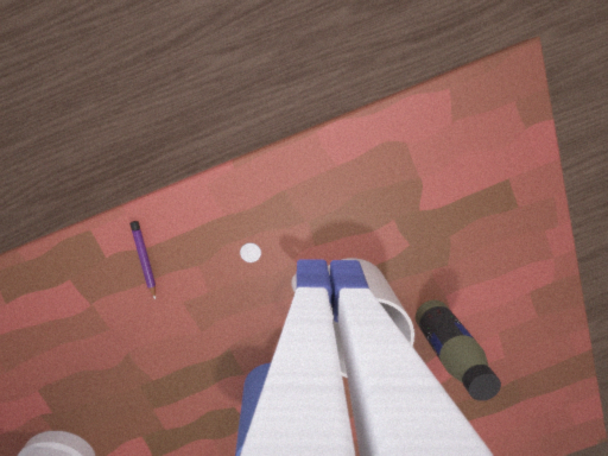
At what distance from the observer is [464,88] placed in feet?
1.256

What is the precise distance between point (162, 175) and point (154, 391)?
745 millimetres

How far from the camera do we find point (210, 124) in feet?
3.455

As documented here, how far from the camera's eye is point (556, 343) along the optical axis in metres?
0.487

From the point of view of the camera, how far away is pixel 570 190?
3.872ft

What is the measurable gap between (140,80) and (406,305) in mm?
923

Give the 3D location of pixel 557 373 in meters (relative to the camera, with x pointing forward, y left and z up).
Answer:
(0.501, -0.335, -0.192)

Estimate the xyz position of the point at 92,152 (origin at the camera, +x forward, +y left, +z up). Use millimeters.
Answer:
(1056, 590, 210)

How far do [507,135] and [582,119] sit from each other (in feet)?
3.150

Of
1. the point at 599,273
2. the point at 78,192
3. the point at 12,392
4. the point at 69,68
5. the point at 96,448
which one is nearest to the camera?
the point at 12,392

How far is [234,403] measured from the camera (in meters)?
0.483

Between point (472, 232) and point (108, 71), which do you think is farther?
point (108, 71)

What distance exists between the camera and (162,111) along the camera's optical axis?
40.73 inches

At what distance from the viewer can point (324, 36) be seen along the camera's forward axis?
1.003 metres

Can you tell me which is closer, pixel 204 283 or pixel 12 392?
pixel 204 283

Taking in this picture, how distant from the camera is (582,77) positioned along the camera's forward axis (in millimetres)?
1078

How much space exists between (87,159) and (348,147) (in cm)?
93.9
